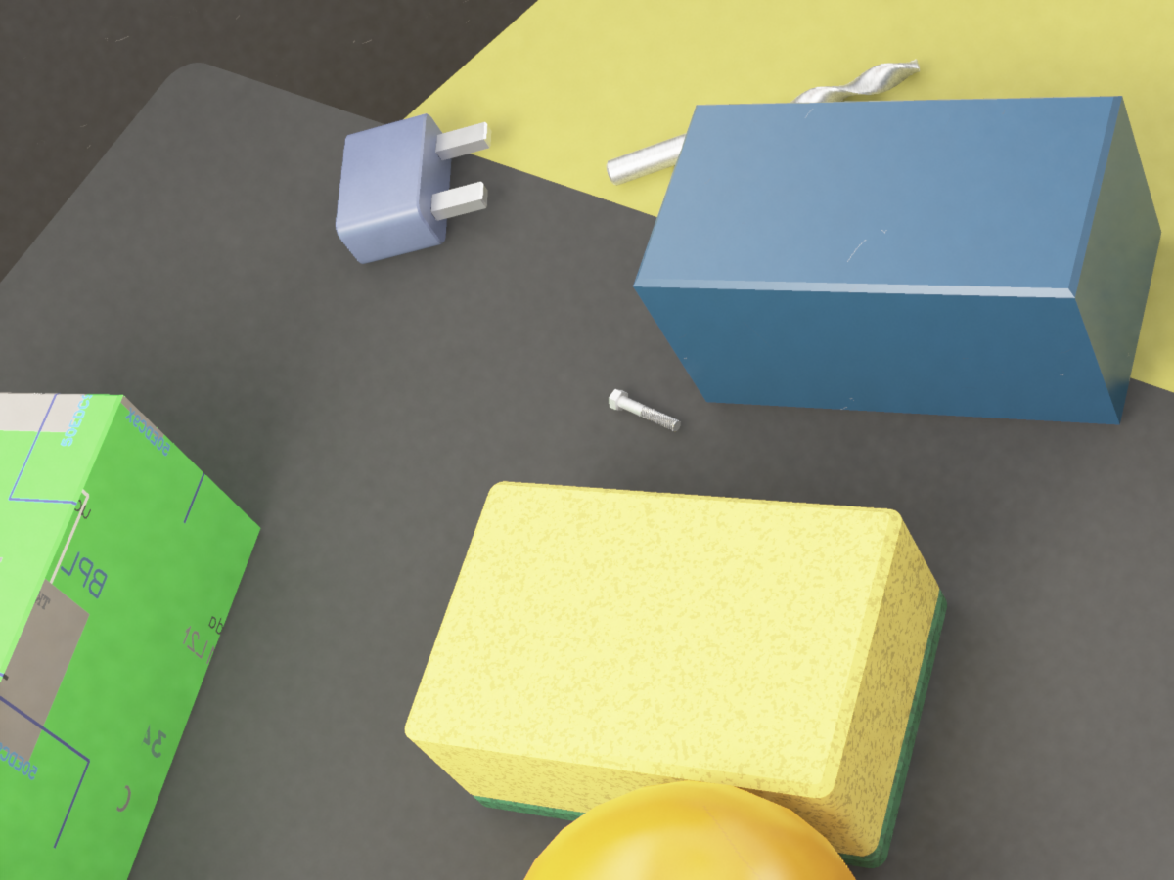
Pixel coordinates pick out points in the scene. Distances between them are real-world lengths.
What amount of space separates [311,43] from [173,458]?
38.4 centimetres

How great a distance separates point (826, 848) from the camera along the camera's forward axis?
1.282 feet

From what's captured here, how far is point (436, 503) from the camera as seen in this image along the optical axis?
53.0 cm

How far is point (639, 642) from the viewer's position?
1.423 feet

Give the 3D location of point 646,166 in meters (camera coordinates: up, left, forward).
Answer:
(0.073, -0.016, 0.557)

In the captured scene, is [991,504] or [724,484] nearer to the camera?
[991,504]

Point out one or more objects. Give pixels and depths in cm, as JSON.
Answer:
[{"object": "bolt", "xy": [642, 410], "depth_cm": 51.5}, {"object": "charger", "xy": [404, 186], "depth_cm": 57.1}]

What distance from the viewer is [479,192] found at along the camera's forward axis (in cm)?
56.8

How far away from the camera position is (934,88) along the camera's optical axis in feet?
1.767

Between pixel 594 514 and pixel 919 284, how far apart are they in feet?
0.283

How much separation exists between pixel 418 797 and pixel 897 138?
7.37 inches

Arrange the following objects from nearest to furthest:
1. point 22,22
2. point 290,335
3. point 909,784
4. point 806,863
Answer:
point 806,863 < point 909,784 < point 290,335 < point 22,22

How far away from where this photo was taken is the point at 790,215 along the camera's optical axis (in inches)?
18.28

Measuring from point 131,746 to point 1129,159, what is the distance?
10.69 inches

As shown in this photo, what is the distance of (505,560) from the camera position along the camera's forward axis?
45.9 centimetres

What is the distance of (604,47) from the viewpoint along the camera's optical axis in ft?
1.956

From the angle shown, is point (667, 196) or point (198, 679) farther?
point (198, 679)

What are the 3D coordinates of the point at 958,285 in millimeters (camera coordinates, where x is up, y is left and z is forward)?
(33, -78, 436)
